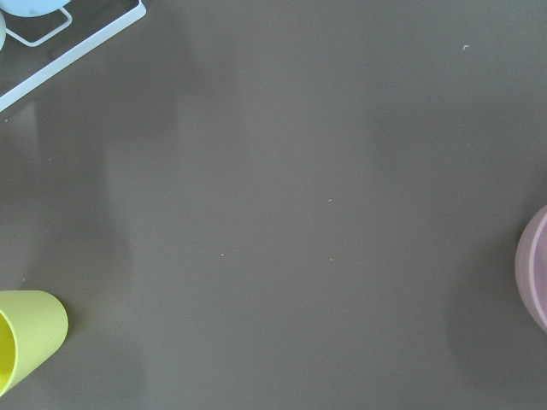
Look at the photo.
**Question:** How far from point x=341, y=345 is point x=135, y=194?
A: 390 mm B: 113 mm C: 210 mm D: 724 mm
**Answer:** C

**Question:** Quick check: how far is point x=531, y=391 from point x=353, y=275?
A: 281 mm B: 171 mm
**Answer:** B

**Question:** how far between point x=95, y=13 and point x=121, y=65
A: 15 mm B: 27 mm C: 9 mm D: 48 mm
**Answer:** D

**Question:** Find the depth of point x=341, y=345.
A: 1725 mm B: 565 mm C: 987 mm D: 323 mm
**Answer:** D

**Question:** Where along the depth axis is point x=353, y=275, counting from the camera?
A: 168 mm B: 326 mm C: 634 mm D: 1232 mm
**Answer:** B

